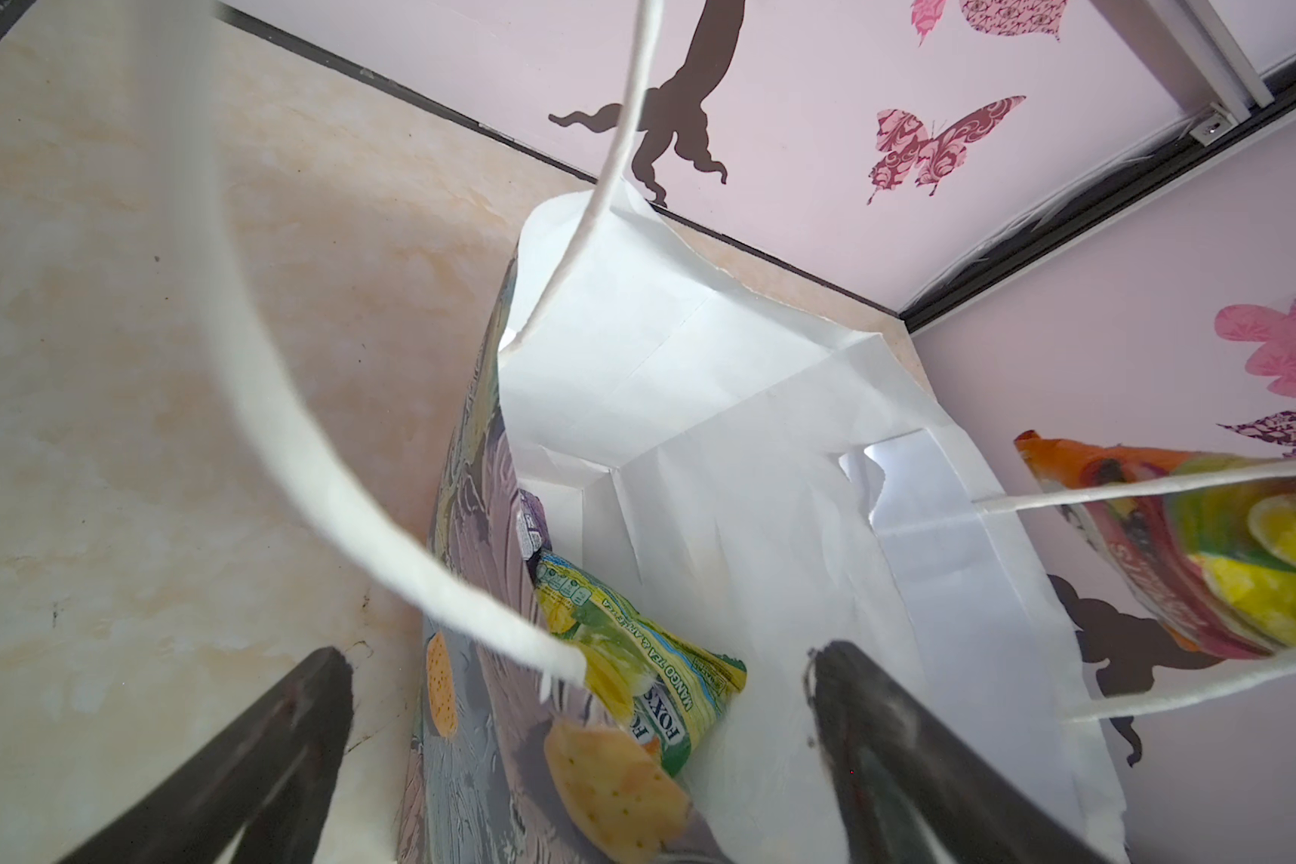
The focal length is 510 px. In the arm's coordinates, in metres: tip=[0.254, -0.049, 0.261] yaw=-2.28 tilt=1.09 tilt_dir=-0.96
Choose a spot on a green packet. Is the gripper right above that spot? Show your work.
Green packet: at (664, 683)
Where the gripper would land: (376, 720)
Offset right in the image ≈ 0.124 m
Offset up in the image ≈ 0.013 m
Image right, in the arm's axes = (cos(yaw), sin(yaw)) = (cos(-2.28), sin(-2.28)) = (-0.651, -0.759)
Image up, in the arm's axes = (-sin(yaw), cos(yaw)) = (0.759, -0.651)
Move = offset right · image right + offset up · image up = 0.124 · (-0.651, -0.759) + 0.013 · (0.759, -0.651) = (-0.071, -0.103) m
Goal = tip + move = (0.254, -0.049) + (-0.071, -0.103) = (0.183, -0.152) m
Length of the move = √((-0.071)² + (-0.103)²) = 0.125 m
Lined up (within 0.02 m)? 0.125 ≥ 0.02, so no
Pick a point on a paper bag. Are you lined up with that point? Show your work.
Paper bag: at (679, 406)
Where the gripper would land: (376, 720)
Offset right in the image ≈ 0.106 m
Offset up in the image ≈ 0.130 m
Image right, in the arm's axes = (cos(yaw), sin(yaw)) = (cos(-2.28), sin(-2.28)) = (-0.651, -0.759)
Image up, in the arm's axes = (-sin(yaw), cos(yaw)) = (0.759, -0.651)
Move = offset right · image right + offset up · image up = 0.106 · (-0.651, -0.759) + 0.130 · (0.759, -0.651) = (0.030, -0.165) m
Goal = tip + move = (0.254, -0.049) + (0.030, -0.165) = (0.284, -0.214) m
Length of the move = √(0.030² + (-0.165)²) = 0.168 m
Lined up (within 0.02 m)? 0.168 ≥ 0.02, so no
